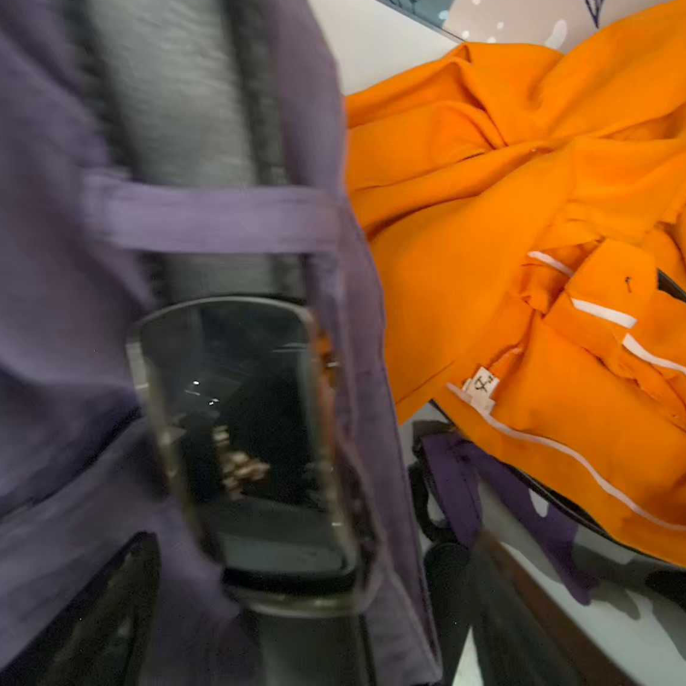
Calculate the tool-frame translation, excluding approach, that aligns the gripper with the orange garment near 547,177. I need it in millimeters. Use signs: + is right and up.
[153, 46]
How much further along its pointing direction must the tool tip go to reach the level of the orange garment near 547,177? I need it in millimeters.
220
